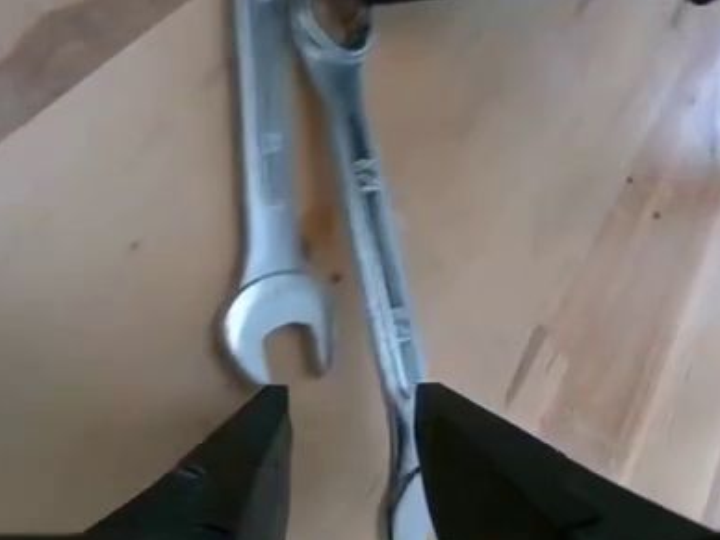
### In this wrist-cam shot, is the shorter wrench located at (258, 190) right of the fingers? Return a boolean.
False

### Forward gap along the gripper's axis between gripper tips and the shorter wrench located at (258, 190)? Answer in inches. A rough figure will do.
Around 1 inch to go.

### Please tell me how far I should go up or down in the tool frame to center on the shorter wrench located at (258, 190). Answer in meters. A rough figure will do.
The gripper should go 0.04 meters up.

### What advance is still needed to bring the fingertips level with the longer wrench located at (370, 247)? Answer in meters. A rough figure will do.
About 0.03 meters, forward only.

